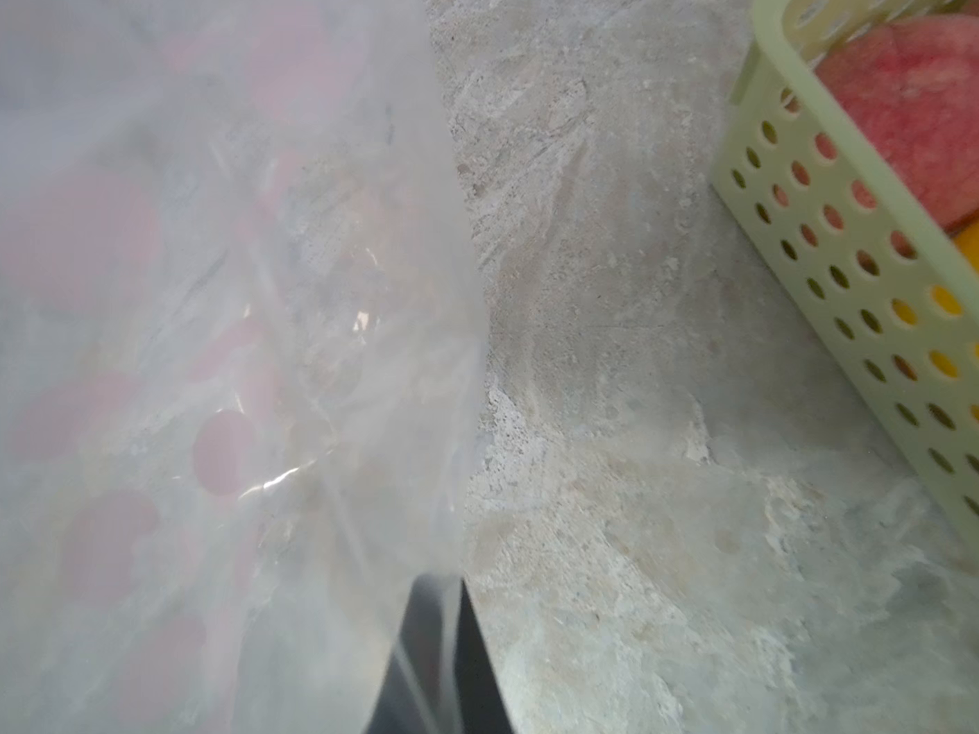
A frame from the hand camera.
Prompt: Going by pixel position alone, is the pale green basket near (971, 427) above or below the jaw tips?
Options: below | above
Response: above

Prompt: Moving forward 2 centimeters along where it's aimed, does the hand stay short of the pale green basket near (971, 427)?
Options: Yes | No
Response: Yes

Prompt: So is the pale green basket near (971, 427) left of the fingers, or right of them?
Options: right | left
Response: right

